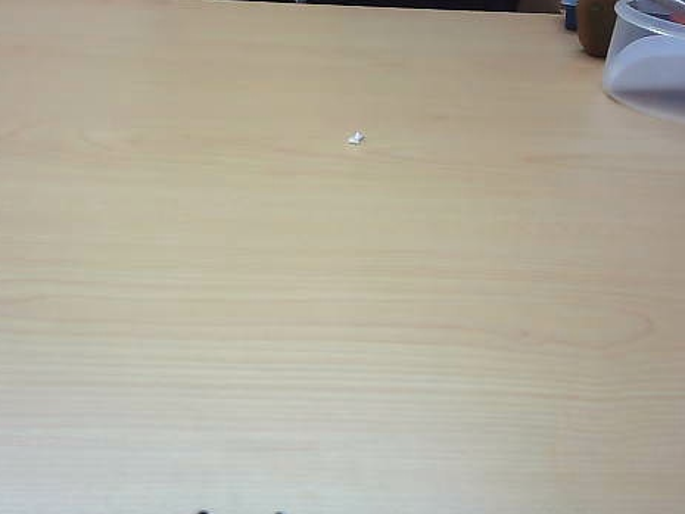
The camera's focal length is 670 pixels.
1. Which sits in front relative to the camera, point (569, 134) or point (265, 13)?
point (569, 134)
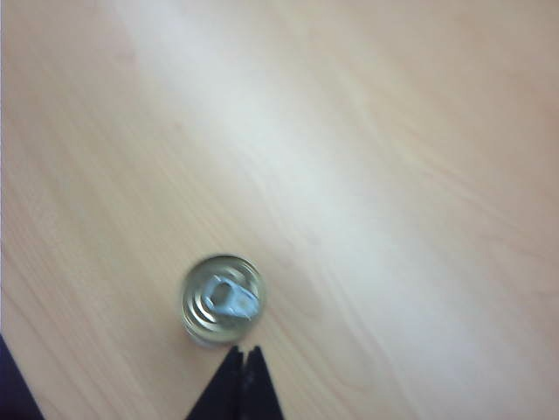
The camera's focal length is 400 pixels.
2. Which sits in front relative to the camera, point (99, 279) or point (360, 136)?
point (99, 279)
